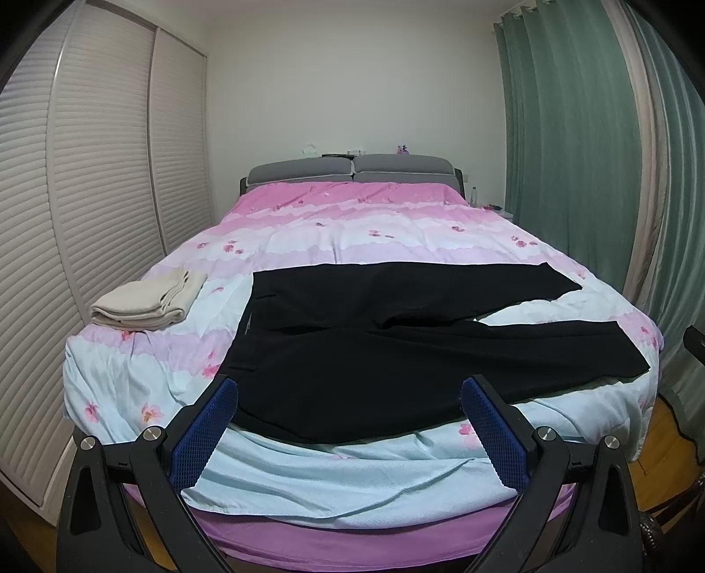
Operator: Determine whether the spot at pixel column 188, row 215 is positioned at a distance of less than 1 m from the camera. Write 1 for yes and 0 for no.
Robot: 0
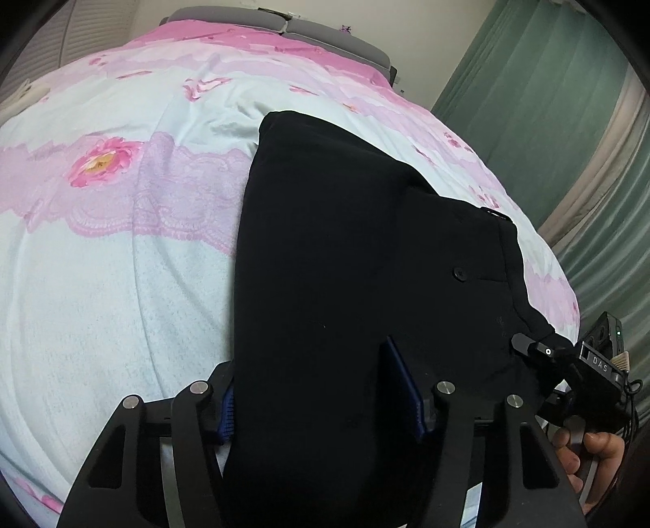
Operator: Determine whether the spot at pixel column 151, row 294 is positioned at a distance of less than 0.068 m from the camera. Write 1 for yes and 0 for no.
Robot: 0
